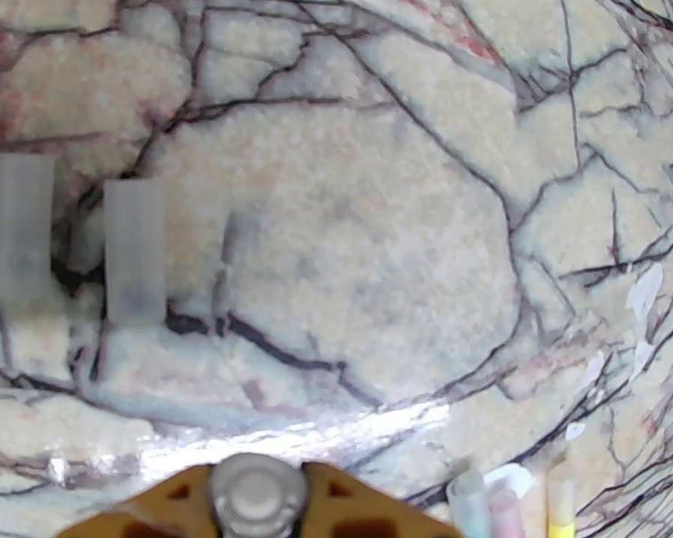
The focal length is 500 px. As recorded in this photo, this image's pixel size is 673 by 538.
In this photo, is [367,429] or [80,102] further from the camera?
[367,429]

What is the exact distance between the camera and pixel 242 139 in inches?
4.98

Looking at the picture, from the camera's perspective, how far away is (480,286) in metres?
0.164

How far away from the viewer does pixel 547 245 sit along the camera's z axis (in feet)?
0.568

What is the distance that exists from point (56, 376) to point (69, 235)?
40 mm

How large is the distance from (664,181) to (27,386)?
0.275 metres

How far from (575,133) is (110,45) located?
6.44 inches

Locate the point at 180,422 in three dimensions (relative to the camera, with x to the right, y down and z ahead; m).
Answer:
(-0.044, 0.045, 0.135)

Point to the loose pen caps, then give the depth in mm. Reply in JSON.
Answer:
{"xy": [23, 231], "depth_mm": 104}

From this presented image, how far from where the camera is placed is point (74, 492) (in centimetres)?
12.7

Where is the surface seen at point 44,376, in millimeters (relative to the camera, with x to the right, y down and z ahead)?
(-79, 31, 118)

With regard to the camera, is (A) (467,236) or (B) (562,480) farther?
(B) (562,480)

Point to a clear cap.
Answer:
[258, 504]

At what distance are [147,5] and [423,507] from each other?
195 millimetres

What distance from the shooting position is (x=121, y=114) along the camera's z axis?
0.114m

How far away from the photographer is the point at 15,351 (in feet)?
0.374

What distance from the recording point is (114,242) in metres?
0.117

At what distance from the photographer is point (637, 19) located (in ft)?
0.591

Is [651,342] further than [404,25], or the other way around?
[651,342]
